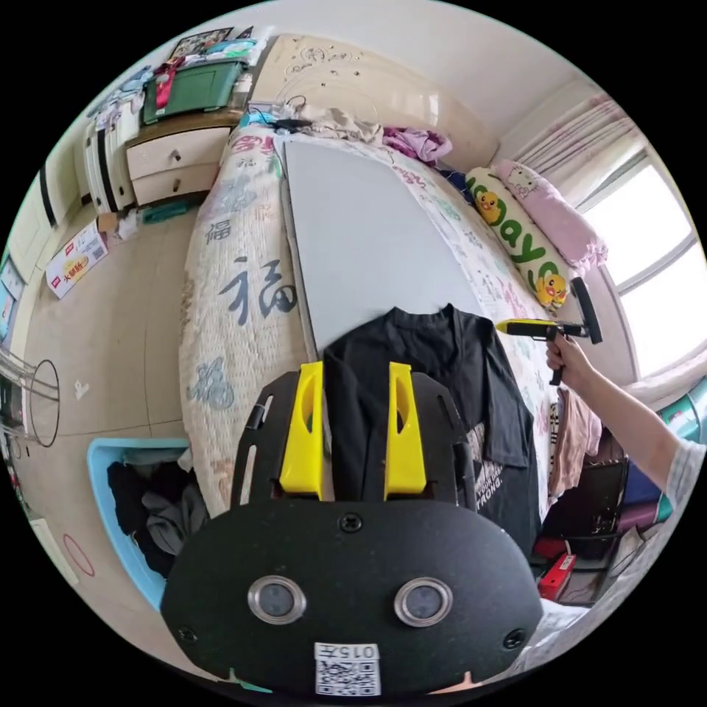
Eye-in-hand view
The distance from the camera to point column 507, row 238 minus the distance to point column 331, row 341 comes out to 65 cm.
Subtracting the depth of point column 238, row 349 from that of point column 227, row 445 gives -4 cm.
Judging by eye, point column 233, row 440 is 23 cm from the camera.
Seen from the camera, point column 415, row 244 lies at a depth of 49 cm.
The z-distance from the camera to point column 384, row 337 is 33 cm.
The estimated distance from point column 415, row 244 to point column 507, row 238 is 102 cm.
